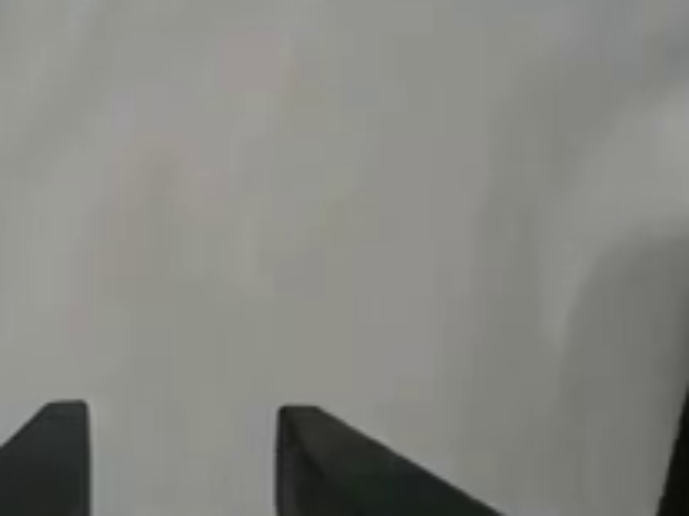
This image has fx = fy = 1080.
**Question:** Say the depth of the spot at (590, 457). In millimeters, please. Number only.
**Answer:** 319

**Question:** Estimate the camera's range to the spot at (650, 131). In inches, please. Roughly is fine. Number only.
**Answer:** 15

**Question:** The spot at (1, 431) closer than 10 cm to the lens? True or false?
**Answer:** false

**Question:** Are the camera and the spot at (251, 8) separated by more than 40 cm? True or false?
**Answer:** false

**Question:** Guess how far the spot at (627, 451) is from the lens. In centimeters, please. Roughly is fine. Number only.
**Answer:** 33

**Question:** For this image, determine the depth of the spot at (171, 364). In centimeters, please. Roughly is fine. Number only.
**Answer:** 23

